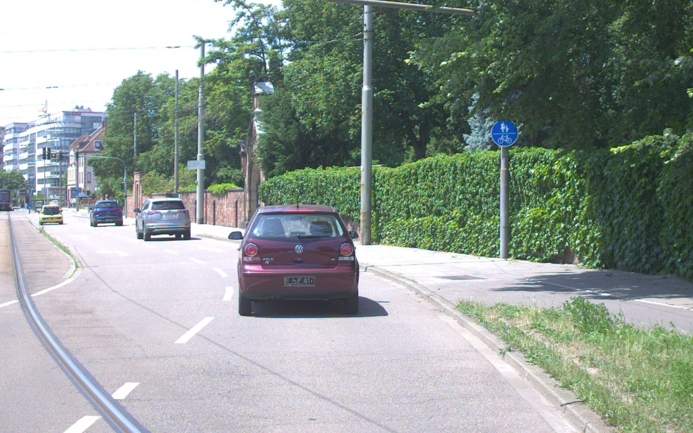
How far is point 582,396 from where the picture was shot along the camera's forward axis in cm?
988

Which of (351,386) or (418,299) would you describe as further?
(418,299)

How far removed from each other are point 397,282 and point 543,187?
4959 millimetres

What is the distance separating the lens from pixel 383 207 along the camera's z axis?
128 ft

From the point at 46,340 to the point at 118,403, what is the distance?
4.95 meters

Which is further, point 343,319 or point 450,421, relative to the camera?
point 343,319

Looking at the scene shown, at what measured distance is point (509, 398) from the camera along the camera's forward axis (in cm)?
1029

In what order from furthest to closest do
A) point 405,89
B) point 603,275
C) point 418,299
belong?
point 405,89, point 603,275, point 418,299

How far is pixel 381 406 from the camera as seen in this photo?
9982 mm

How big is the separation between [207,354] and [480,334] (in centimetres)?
349

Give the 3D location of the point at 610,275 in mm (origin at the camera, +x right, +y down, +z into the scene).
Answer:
(4688, 1046, 22843)

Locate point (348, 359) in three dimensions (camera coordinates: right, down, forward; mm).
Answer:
(22, 1411, 12799)

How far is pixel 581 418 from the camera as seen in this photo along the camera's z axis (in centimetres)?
899

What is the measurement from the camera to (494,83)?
65.8 ft

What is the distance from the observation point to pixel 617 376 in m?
10.7

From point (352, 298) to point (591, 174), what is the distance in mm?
10066

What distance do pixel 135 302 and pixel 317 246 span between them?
4.67m

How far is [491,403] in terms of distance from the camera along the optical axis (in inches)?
399

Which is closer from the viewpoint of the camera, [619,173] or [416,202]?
[619,173]

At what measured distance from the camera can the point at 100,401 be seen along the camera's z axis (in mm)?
10248

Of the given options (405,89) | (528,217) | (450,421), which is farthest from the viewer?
(405,89)

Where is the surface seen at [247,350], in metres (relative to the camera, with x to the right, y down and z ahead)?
(-1.05, 1.41, 13.66)

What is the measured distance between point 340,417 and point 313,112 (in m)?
41.4
